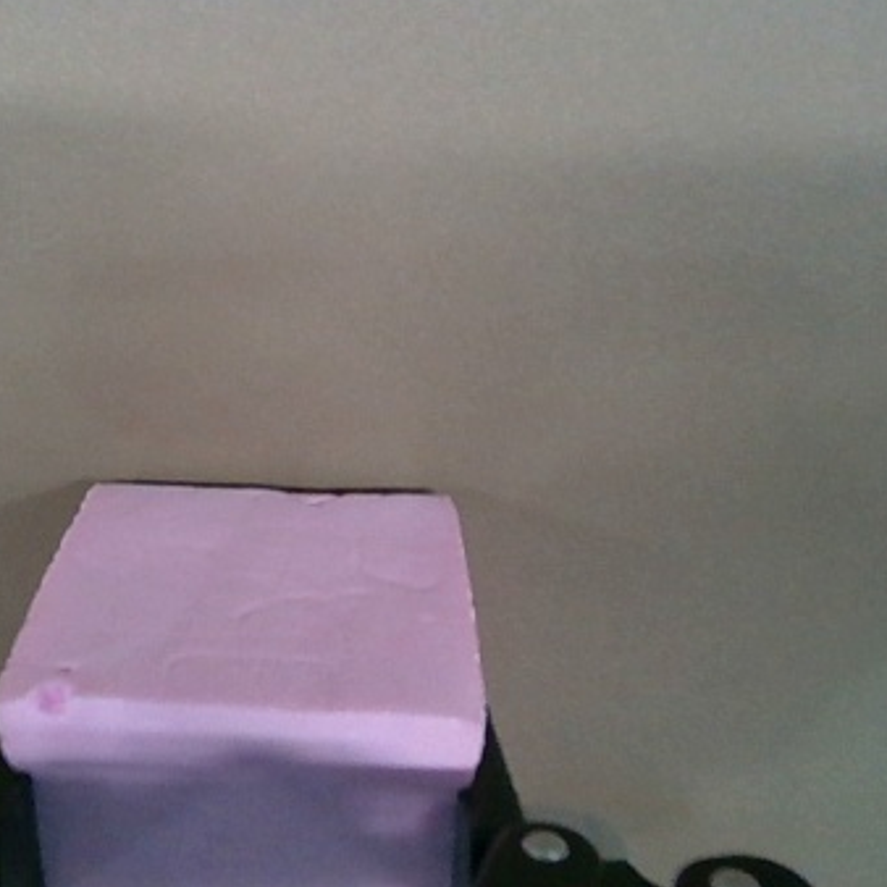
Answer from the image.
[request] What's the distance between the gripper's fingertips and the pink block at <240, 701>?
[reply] 4.9 centimeters
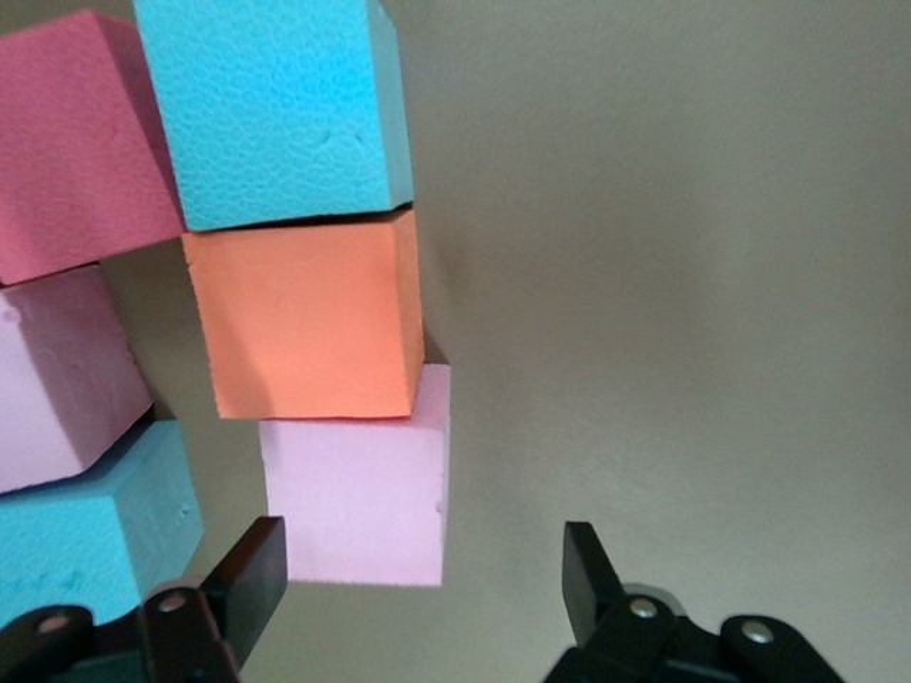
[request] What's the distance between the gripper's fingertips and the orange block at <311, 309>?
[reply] 8.1 centimeters
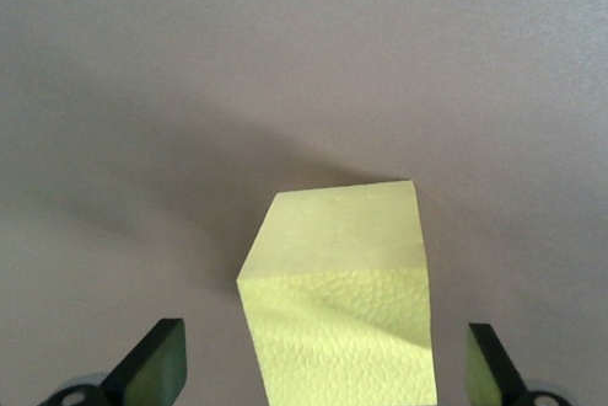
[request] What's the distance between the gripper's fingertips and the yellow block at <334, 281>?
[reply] 3.3 centimeters
